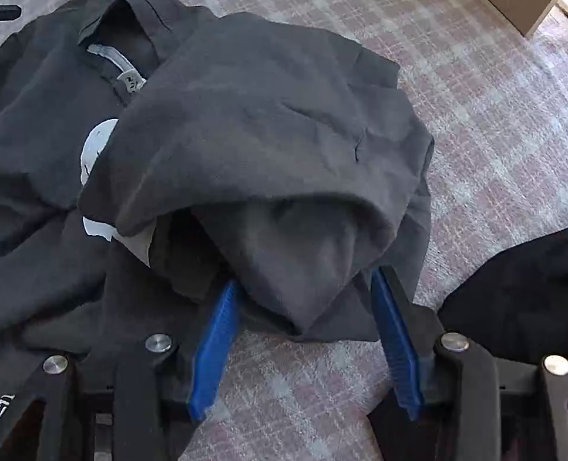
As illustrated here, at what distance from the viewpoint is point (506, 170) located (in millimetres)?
202

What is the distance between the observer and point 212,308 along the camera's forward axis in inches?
3.97

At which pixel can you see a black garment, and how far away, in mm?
(527, 277), 177 mm

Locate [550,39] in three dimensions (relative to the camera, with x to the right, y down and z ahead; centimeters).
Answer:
(23.9, -16.3, 22.5)

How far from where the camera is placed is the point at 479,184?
0.201m

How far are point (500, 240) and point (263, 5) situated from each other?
242 mm

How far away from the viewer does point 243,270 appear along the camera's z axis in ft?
0.361

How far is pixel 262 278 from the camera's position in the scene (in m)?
0.110

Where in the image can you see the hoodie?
(245,118)

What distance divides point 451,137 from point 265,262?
6.47 inches

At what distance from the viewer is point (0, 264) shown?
0.553ft

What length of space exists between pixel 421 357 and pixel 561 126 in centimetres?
24.5

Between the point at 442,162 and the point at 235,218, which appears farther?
the point at 442,162

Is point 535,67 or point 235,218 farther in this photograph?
point 535,67

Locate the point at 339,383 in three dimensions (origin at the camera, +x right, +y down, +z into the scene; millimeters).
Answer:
(28, 83, 181)

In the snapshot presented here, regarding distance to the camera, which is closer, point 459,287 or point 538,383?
point 538,383

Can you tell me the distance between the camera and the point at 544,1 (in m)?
0.180

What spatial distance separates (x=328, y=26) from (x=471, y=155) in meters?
0.138

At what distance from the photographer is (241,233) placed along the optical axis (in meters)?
0.108
